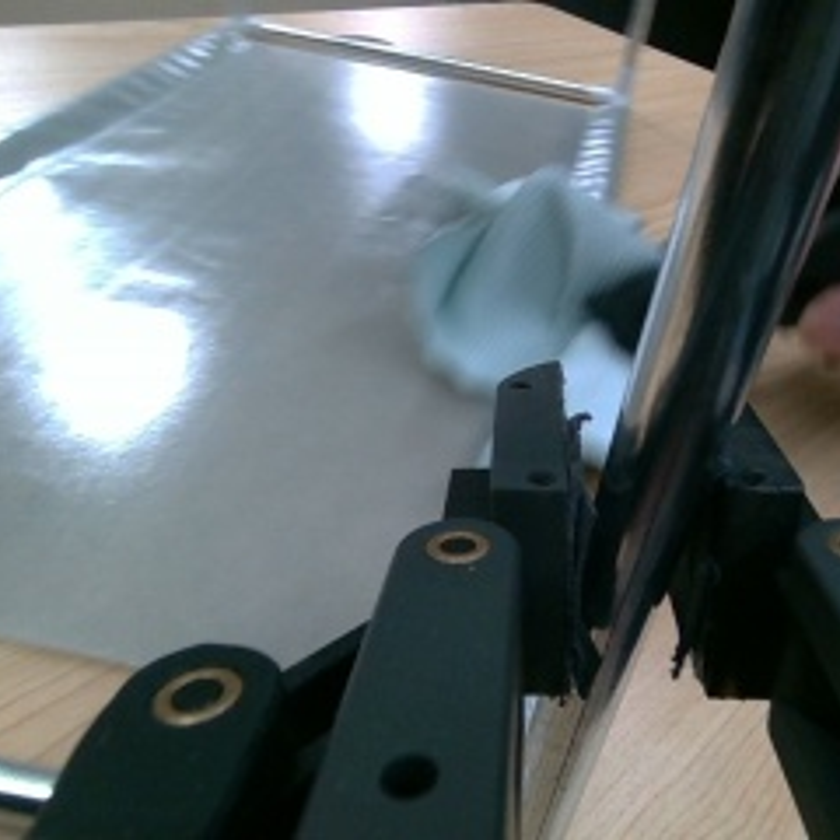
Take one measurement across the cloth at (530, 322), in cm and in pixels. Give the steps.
Actual size ~ 7.5 cm
Endpoints: (487, 398), (601, 201)
Size in the image = sqrt((601 - 487)**2 + (398 - 201)**2) = 228 px
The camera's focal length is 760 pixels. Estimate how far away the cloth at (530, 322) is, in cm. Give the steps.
Depth = focal length * actual size / size in the image = 760 * 7.5 / 228 = 25.0 cm
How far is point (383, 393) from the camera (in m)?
0.245
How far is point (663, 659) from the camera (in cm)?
18.5
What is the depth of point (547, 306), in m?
0.258
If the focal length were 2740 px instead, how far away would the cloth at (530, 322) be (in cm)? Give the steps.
Depth = focal length * actual size / size in the image = 2740 * 7.5 / 228 = 90.1 cm
